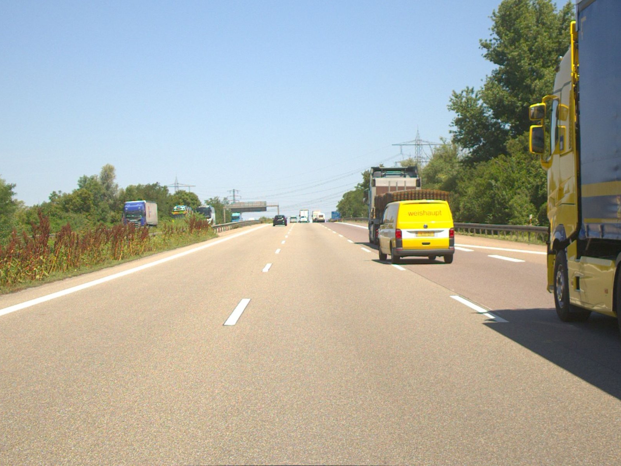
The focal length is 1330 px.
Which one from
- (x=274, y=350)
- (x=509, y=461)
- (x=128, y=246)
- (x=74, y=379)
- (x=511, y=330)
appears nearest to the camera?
(x=509, y=461)

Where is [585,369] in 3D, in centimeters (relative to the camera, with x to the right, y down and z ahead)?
(259, 127, 1258)

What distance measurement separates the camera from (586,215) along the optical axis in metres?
17.1

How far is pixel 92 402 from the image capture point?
422 inches

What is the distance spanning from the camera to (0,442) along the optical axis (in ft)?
29.2

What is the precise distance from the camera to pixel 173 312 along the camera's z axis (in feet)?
67.5

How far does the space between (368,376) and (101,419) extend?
318cm

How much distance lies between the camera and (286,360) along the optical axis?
13.7 metres

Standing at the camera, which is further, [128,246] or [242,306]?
[128,246]

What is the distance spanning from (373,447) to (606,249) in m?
8.43

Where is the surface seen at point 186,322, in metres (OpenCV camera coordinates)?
(-1.74, 1.25, 18.65)

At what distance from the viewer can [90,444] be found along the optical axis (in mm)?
8804

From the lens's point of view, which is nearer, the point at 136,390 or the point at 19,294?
the point at 136,390

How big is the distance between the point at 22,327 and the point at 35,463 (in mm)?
10145

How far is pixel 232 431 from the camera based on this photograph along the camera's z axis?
364 inches

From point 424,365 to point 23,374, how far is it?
12.8ft

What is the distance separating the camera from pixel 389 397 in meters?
10.9

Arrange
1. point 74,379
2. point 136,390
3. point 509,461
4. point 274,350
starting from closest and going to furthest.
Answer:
point 509,461 < point 136,390 < point 74,379 < point 274,350

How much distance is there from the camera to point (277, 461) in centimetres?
816

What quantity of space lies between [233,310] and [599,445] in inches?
483

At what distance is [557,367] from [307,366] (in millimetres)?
2431

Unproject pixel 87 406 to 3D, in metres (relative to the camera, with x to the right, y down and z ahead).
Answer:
(-1.79, 1.39, 10.65)

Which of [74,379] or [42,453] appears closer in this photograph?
[42,453]
